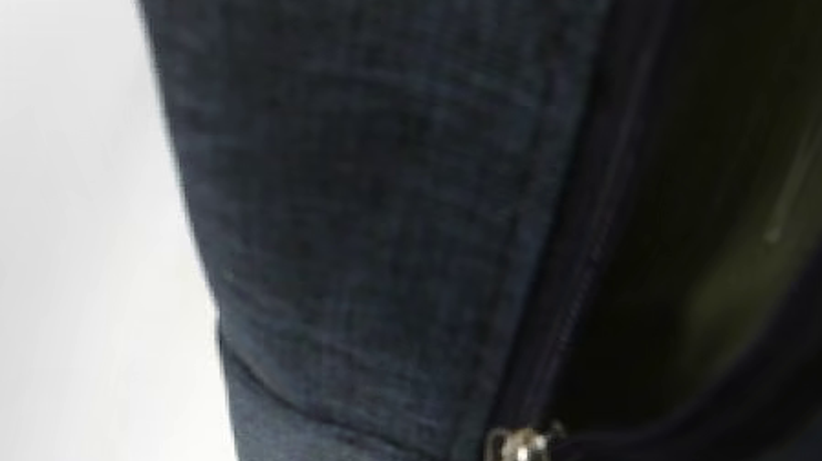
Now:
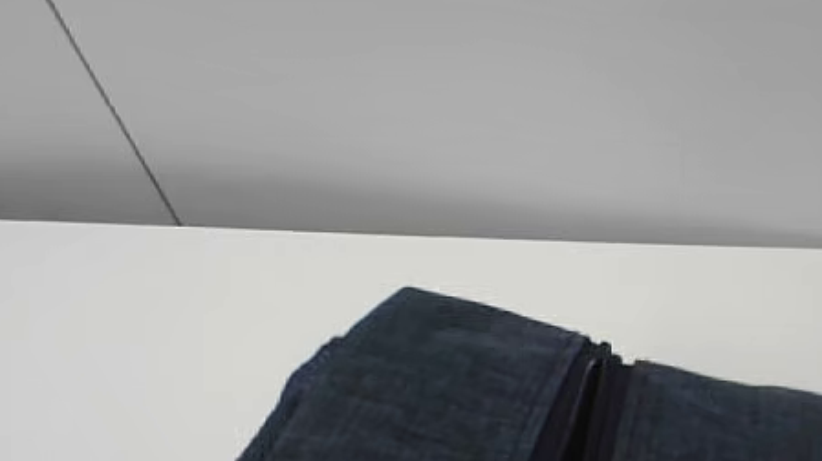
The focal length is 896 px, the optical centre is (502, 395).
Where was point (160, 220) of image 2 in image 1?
out of view
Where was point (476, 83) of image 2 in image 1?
out of view
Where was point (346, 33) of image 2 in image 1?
out of view
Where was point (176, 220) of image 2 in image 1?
out of view
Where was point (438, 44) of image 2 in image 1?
out of view
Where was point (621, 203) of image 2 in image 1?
out of view
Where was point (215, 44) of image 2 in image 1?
out of view
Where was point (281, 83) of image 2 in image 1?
out of view
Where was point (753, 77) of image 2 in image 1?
out of view
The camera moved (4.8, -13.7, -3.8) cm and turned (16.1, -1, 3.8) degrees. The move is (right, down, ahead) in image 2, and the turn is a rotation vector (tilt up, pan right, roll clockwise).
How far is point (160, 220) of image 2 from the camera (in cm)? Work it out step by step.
Match in image 1: out of view, so can't triangulate
Depth ≈ 59.5 cm
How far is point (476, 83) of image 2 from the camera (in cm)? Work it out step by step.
Match in image 1: out of view, so can't triangulate
Depth ≈ 44.0 cm
